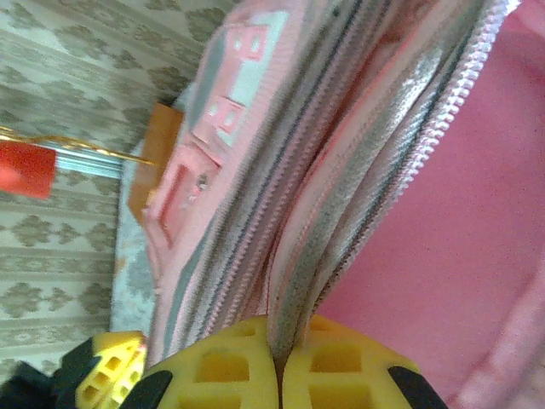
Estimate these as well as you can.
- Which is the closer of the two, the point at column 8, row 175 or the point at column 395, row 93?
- Closer: the point at column 395, row 93
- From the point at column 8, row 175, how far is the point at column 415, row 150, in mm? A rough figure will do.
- Around 588 mm, point to point.
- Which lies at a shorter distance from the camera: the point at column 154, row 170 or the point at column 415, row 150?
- That would be the point at column 415, row 150.
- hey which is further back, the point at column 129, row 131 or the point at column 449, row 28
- The point at column 129, row 131, I'd say.
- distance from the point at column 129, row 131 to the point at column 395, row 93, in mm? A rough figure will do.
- roughly 763 mm
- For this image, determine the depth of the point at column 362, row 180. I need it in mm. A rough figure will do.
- The camera is 68 mm from the point at column 362, row 180.
